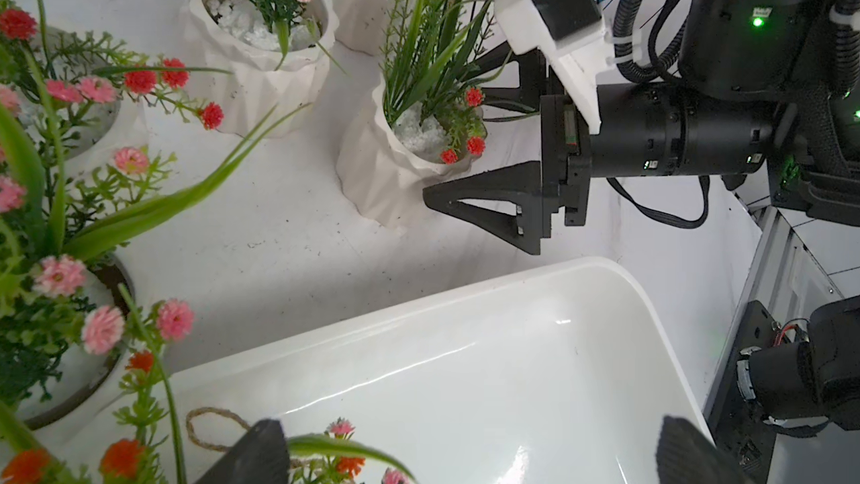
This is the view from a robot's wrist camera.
<question>From the pot seen at (264, 84), is the gripper toward the left or right edge of the image?</question>
<answer>right</answer>
<question>If the gripper stays put, must the potted gypsophila seen at (260, 11) move to the right to align with it? Return a boolean.</question>
<answer>true</answer>
<question>Would moving the gripper ahead by 18 inches carry its fingertips past the pot seen at (264, 84)? Return a boolean.</question>
<answer>true</answer>
<question>To bring the pot seen at (264, 84) over to the potted gypsophila seen at (260, 11), does the robot need to move it down or up in the image?</question>
<answer>up</answer>
